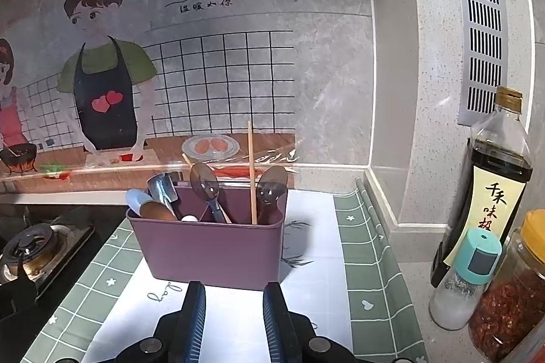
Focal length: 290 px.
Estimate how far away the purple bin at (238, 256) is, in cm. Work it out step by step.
True size ≈ 17.9 cm
Edges: (133, 228), (282, 242)
Size in the image = √((282 - 133)² + (242 - 228)²) = 150 px
Depth = focal length · true size / size in the image = 290 · 17.9 / 150 = 34.6 cm
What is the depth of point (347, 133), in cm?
49.1
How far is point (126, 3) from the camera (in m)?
0.418
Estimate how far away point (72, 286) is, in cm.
37.9
